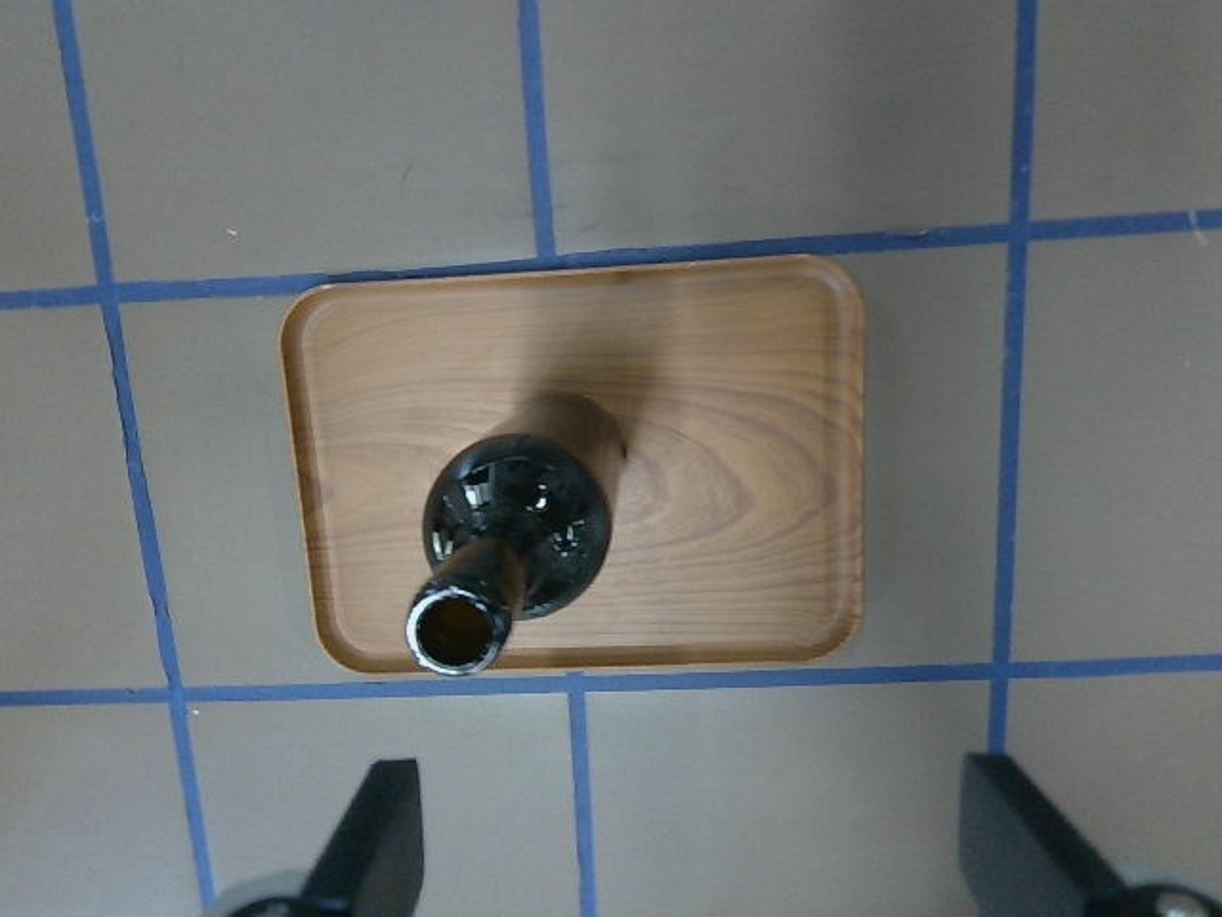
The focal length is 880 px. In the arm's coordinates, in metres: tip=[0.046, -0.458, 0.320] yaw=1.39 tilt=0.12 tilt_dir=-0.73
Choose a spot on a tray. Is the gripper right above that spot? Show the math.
Tray: pixel (722, 363)
Where the gripper would land: (676, 441)
Error right in the image ≈ 0.024 m
Error up in the image ≈ 0.043 m
Image right, in the arm's axes = (cos(yaw), sin(yaw)) = (cos(1.39), sin(1.39)) = (0.180, 0.984)
Image up, in the arm's axes = (-sin(yaw), cos(yaw)) = (-0.984, 0.180)
Move = error right * image right + error up * image up = 0.024 * (0.180, 0.984) + 0.043 * (-0.984, 0.180) = (-0.038, 0.031) m
Target = tip + move = (0.046, -0.458) + (-0.038, 0.031) = (0.008, -0.427) m
Length of the move = sqrt((-0.038)^2 + 0.031^2) = 0.049 m
Lined up (within 0.02 m)? 0.049 >= 0.02, so no
